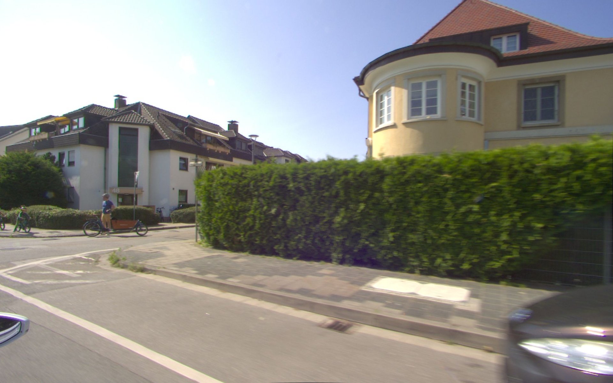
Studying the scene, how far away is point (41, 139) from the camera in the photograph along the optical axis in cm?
2772

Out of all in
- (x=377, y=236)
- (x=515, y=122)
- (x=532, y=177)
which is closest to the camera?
(x=532, y=177)

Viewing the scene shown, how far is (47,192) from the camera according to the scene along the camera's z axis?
22.2m

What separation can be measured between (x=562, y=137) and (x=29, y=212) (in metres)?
23.5

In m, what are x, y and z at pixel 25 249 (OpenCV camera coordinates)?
(-8.00, 1.42, 8.90)

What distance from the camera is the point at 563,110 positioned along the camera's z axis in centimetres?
1247

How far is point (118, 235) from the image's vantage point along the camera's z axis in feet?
45.4

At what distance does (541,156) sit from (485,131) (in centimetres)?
876

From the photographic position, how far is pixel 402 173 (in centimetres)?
680

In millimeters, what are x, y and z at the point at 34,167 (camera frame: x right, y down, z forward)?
(-18991, -1986, 21834)

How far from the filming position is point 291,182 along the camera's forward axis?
8137 millimetres

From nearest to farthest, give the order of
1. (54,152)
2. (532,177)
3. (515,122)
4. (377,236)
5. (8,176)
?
1. (532,177)
2. (377,236)
3. (515,122)
4. (8,176)
5. (54,152)

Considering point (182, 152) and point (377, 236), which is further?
point (182, 152)

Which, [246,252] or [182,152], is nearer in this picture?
[246,252]

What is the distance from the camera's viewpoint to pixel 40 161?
892 inches

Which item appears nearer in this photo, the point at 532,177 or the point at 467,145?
the point at 532,177

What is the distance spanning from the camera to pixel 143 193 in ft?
87.3

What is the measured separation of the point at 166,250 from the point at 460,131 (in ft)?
36.8

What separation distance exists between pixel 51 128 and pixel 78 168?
9.95 metres

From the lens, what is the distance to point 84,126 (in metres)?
26.1

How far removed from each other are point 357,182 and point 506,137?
955 cm

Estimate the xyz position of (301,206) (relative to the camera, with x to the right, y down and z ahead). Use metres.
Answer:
(-0.14, 0.23, 7.94)

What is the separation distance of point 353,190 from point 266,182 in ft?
8.24
